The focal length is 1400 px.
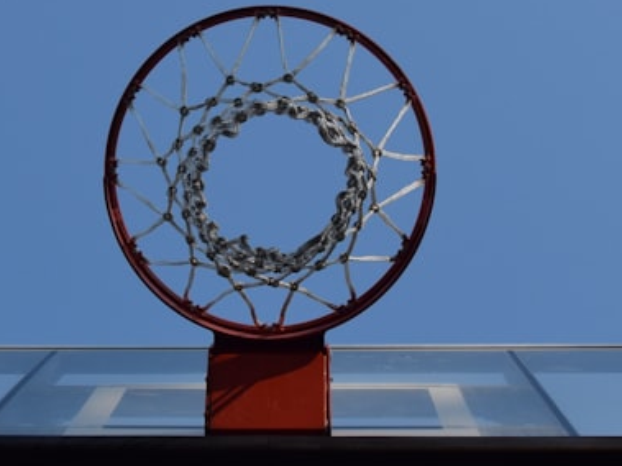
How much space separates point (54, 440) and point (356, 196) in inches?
53.4

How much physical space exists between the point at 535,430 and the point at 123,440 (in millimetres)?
1418

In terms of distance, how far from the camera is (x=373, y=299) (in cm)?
487

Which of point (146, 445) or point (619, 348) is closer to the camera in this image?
point (146, 445)

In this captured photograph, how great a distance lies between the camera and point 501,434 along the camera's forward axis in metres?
4.85

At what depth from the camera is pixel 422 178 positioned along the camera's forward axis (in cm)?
491

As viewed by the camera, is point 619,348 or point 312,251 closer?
point 312,251

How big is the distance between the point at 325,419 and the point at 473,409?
0.82m

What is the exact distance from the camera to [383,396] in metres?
5.66

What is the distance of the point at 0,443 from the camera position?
4.67 m

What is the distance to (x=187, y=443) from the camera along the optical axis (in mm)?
4669

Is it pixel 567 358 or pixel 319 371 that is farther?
pixel 567 358

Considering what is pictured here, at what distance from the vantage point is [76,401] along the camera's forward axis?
5619mm

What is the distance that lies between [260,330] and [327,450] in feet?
1.68

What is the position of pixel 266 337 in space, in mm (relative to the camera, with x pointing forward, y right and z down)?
(4882, -154, 361)

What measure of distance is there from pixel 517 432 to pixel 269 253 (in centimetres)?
108

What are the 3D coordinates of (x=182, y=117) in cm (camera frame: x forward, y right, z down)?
(513, -47, -42)

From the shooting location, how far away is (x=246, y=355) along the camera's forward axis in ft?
16.1

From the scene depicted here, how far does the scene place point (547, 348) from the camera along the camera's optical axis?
6.51 meters

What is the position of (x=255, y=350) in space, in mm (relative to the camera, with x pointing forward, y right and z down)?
(4898, -194, 407)

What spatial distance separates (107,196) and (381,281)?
3.31ft
